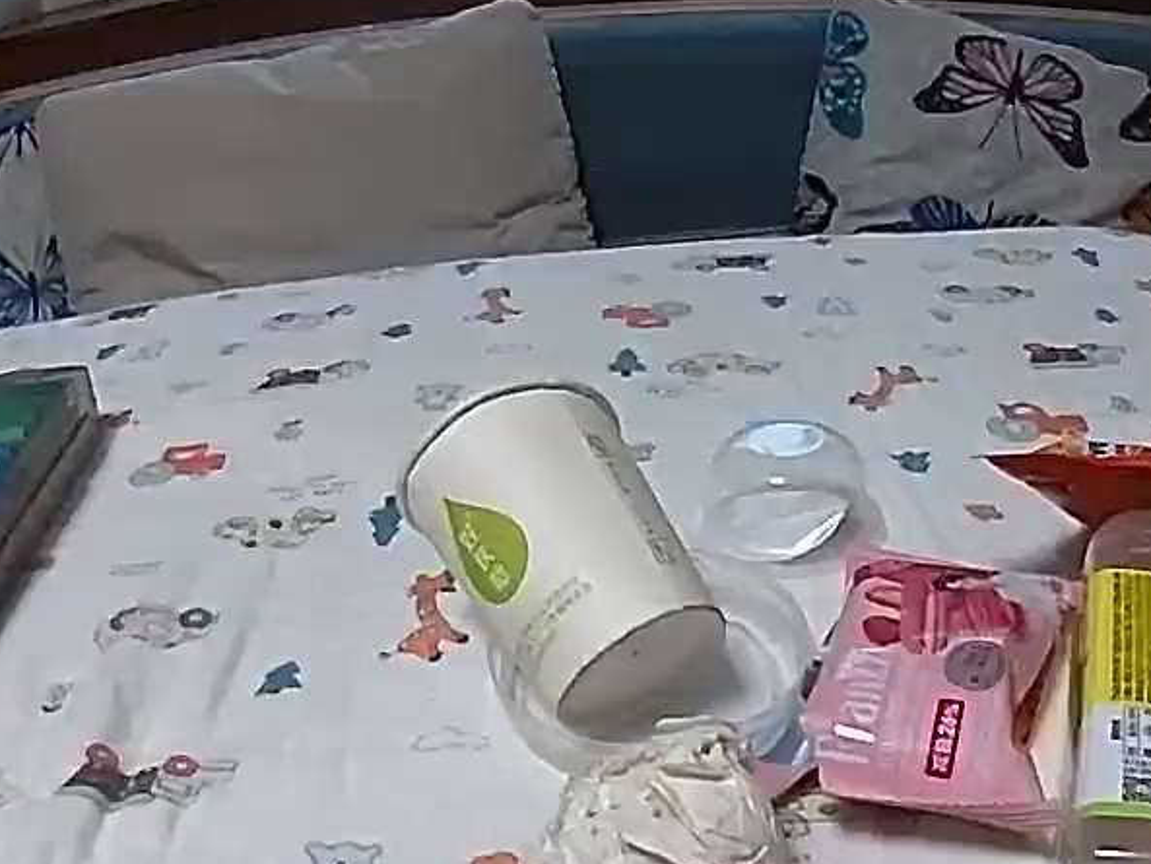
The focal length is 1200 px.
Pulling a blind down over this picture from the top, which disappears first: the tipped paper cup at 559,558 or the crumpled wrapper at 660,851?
The tipped paper cup
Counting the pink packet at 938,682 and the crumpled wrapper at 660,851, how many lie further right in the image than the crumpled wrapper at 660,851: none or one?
One
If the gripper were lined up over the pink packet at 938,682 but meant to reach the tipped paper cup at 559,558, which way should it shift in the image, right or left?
Left
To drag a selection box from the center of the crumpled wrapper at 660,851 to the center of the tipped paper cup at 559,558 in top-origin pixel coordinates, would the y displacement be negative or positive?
Negative
